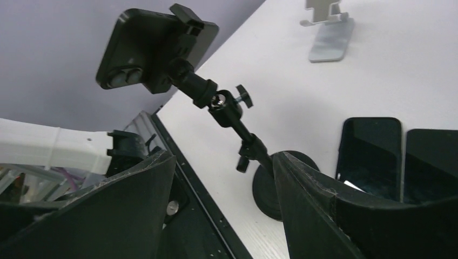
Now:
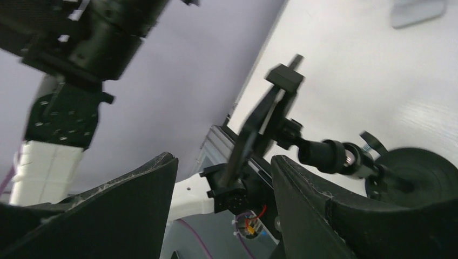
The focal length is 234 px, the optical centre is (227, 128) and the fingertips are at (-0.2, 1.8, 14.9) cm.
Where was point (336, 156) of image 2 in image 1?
[207, 88]
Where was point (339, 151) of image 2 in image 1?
[210, 85]
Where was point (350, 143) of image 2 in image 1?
[227, 90]
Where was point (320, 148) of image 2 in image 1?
[197, 78]
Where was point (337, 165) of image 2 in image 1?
[204, 96]
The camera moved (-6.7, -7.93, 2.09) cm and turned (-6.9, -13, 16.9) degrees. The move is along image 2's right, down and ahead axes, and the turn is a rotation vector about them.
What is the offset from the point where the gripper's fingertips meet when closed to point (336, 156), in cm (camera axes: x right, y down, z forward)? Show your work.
In image 1: (207, 88)
Lens distortion: small
Corrected for the turn = (207, 88) rotated by (6.9, 13, -16.9) degrees = (244, 58)
Disparity in y = 58 - 156 = -98 px
Pixels from centre = 58 - 128 = -70 px
Depth = (focal length * move down - pixels from centre * move ahead) / disparity = (234 * (-7.93) - (-70) * 2.09) / (-98) = (-1855.62 - (-146.3)) / (-98) = -1709.32 / (-98) = 17.4 cm
Right of the camera = (x - centre x) * depth / focal length = (336 - 227) * 17.4 / 234 = 8.1 cm
Down from the camera = (y - centre y) * depth / focal length = (156 - 128) * 17.4 / 234 = 2.1 cm
Offset = (right, down, depth) - fingertips = (8.1, 2.1, 17.4) - (-0.2, 1.8, 14.9) = (8.3, 0.3, 2.5) cm
Between the fingers? no
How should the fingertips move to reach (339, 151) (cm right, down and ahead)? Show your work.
In image 1: (210, 85)
Lens distortion: small
Corrected for the turn = (210, 85) rotated by (6.9, 13, -16.9) degrees = (246, 54)
Disparity in y = 54 - 151 = -97 px
Pixels from centre = 54 - 128 = -74 px
Depth = (focal length * move down - pixels from centre * move ahead) / disparity = (234 * (-7.93) - (-74) * 2.09) / (-97) = (-1855.62 - (-154.66)) / (-97) = -1700.96 / (-97) = 17.5 cm
Right of the camera = (x - centre x) * depth / focal length = (339 - 227) * 17.5 / 234 = 8.4 cm
Down from the camera = (y - centre y) * depth / focal length = (151 - 128) * 17.5 / 234 = 1.7 cm
Offset = (right, down, depth) - fingertips = (8.4, 1.7, 17.5) - (-0.2, 1.8, 14.9) = (8.6, -0.1, 2.6) cm
Between the fingers? no
